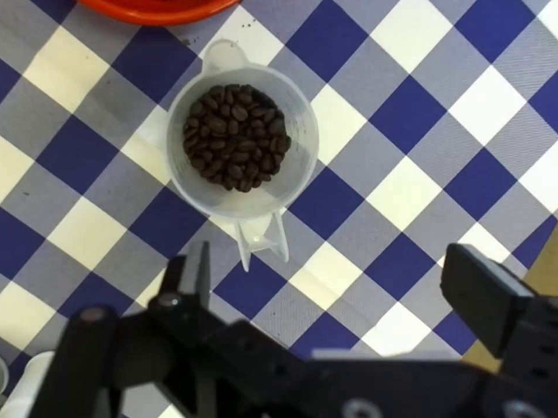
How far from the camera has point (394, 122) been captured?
1.061 ft

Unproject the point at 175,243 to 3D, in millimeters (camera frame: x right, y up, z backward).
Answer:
(-80, -27, -322)

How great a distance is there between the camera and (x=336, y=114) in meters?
0.316

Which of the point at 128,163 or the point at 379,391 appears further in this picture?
the point at 128,163

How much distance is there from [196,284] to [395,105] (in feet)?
0.802

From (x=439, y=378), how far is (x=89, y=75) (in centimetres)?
28.3

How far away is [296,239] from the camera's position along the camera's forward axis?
33.4 cm

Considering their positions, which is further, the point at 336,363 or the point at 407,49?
the point at 407,49

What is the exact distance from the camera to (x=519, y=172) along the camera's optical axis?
346 mm

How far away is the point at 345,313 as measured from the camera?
354mm

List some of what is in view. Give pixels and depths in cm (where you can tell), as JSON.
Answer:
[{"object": "checked tablecloth", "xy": [401, 192], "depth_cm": 33.6}, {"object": "red bowl", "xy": [163, 14]}, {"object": "clear measuring jug", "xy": [300, 145]}]

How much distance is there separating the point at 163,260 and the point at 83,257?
0.197 ft

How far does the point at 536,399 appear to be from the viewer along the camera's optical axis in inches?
3.12

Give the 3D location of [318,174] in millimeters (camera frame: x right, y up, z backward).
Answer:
(29, 26, -324)

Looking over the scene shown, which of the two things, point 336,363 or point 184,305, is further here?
point 184,305

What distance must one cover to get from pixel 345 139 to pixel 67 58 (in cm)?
20.4

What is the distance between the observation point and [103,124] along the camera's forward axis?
294mm

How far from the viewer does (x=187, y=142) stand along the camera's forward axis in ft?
0.909
